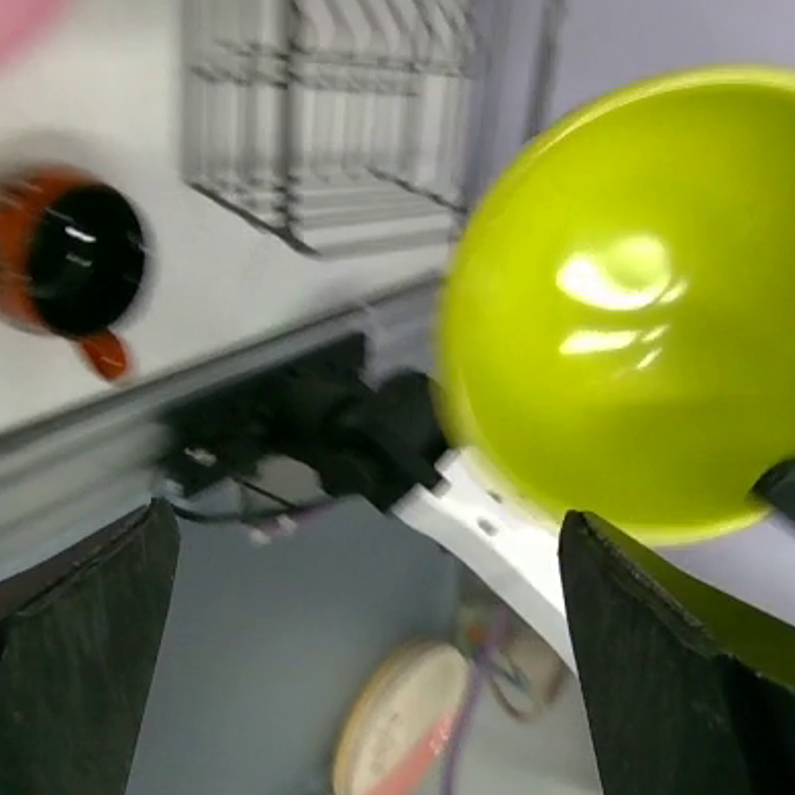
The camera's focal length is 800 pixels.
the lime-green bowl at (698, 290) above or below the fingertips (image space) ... above
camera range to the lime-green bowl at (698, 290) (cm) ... 21.1
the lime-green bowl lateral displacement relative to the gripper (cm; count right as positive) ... 8.4
